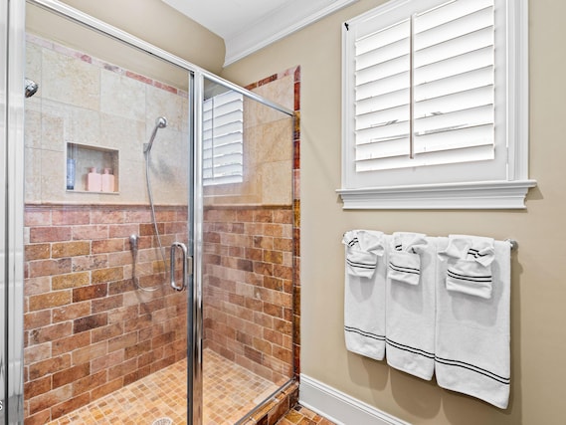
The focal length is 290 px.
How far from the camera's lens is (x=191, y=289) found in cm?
128

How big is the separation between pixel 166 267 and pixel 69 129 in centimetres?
67

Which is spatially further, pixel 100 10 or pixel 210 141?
pixel 100 10

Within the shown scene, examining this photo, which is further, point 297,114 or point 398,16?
point 297,114

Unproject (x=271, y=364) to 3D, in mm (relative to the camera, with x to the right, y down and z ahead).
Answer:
(-67, 864, 1635)

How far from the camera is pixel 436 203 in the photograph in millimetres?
1239

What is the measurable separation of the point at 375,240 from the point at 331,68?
960mm

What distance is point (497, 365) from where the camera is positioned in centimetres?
105

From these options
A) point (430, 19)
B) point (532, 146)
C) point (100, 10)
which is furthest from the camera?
point (100, 10)

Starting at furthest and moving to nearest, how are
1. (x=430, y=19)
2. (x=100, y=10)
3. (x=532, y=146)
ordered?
1. (x=100, y=10)
2. (x=430, y=19)
3. (x=532, y=146)

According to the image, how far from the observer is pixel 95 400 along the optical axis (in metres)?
1.33

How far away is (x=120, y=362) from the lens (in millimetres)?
1377

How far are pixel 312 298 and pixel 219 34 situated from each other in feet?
6.29

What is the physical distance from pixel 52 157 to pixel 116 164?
22 centimetres

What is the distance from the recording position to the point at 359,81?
1441mm

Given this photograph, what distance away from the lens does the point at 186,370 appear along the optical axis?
4.27 feet

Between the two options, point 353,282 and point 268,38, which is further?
point 268,38

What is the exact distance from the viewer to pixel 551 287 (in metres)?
1.02

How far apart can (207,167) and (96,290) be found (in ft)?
2.43

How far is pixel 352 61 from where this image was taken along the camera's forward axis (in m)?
1.47

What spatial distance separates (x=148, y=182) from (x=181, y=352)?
2.58ft

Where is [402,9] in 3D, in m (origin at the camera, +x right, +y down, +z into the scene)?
(0.55, -0.94, 1.32)

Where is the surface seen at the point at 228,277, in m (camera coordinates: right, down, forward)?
(-0.27, 0.32, 1.42)
